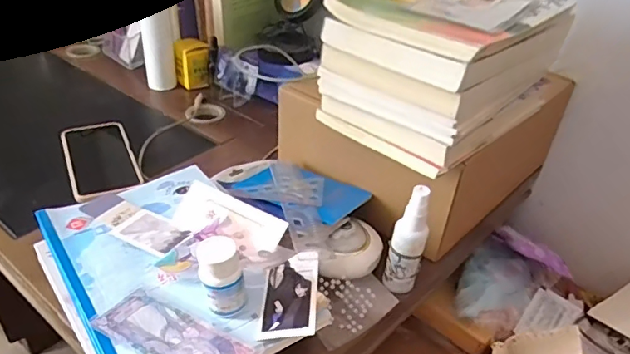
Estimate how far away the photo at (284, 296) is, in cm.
42.9
